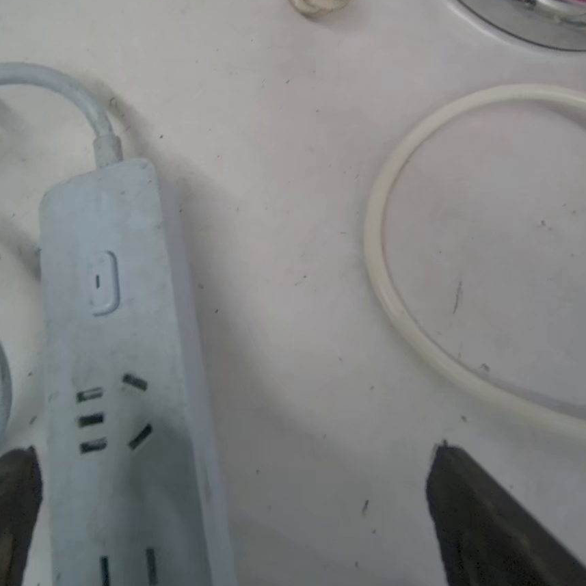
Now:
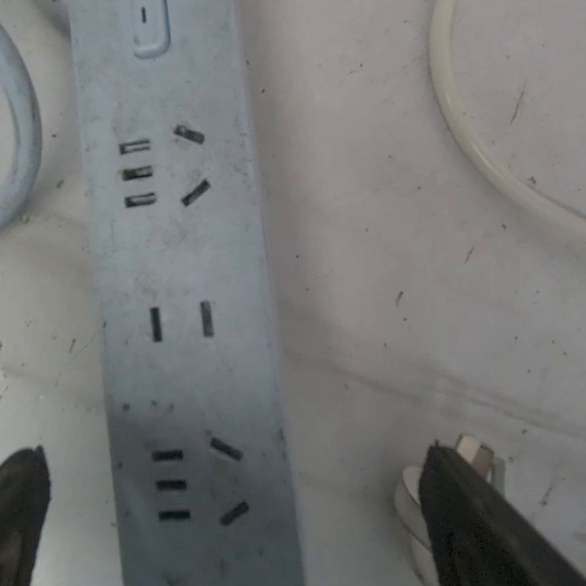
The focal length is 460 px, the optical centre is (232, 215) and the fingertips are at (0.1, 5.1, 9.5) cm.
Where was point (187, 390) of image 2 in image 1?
out of view
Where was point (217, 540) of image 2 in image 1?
out of view
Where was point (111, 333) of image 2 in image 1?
out of view
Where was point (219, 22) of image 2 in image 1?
[159, 283]
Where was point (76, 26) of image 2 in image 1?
[46, 288]
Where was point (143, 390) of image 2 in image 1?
out of view
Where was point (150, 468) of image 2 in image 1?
out of view
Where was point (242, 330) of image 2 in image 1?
[184, 578]
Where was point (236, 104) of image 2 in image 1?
[173, 353]
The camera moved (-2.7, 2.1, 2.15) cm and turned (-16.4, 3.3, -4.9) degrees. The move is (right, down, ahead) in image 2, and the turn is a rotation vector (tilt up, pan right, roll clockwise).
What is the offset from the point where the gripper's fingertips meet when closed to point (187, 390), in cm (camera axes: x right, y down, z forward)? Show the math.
Match in image 1: out of view, so can't triangulate
Depth ≈ 10.8 cm
Right of the camera ≈ -1.0 cm
Down from the camera ≈ 3.8 cm
From the fingertips = (right, down, depth) − fingertips = (-1.0, 3.8, 10.8) − (0.1, 5.1, 9.5) = (-1.1, -1.3, 1.3) cm
Between the fingers? no
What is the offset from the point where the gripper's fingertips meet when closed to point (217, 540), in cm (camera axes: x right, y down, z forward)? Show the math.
Match in image 1: out of view, so can't triangulate
Depth ≈ 10.5 cm
Right of the camera ≈ -0.3 cm
Down from the camera ≈ 6.9 cm
From the fingertips = (right, down, depth) − fingertips = (-0.3, 6.9, 10.5) − (0.1, 5.1, 9.5) = (-0.4, 1.8, 1.0) cm
Between the fingers? no
